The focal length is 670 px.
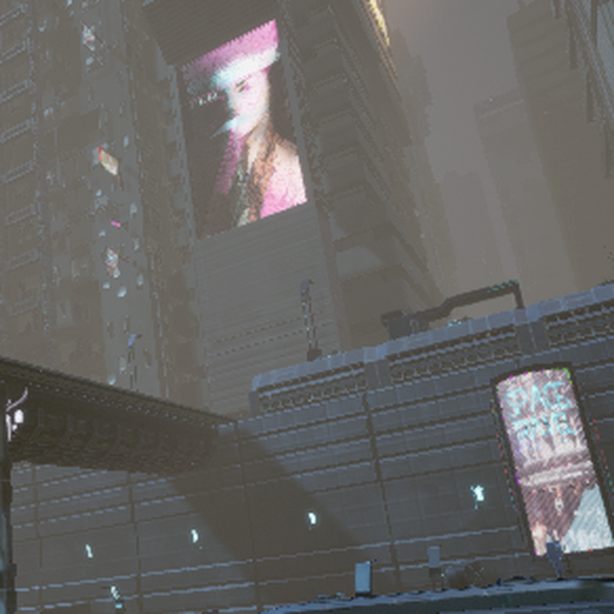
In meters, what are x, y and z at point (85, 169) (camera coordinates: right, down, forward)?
(-18.47, -11.19, 54.89)

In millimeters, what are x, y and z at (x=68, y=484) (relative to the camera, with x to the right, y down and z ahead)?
(-12112, 9001, 32051)

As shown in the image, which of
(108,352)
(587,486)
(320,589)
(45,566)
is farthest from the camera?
(108,352)

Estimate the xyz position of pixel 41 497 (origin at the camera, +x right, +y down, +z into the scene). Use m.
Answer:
(-13.75, 9.82, 32.45)

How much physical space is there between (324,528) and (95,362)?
103 ft

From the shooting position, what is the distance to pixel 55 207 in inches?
2169

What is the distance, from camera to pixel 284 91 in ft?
209

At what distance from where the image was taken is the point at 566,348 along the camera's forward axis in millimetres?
25742

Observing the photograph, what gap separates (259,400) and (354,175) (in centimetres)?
2196

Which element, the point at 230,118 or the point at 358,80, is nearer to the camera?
the point at 358,80

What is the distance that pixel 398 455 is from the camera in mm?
26891

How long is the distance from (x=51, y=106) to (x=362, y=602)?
57792 mm

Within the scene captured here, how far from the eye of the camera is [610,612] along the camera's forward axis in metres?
22.9

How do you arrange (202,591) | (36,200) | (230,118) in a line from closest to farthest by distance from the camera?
(202,591)
(36,200)
(230,118)

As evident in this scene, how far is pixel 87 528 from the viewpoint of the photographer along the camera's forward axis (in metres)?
31.0

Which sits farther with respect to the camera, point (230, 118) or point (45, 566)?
point (230, 118)

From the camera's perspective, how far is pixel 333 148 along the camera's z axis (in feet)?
158

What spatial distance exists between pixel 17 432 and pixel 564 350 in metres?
19.2

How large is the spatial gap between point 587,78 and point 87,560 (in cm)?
5658

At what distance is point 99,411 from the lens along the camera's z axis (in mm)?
22108

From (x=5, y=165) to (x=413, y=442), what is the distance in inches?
1813

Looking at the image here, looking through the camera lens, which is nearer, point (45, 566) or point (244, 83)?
point (45, 566)

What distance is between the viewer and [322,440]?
28.0 m
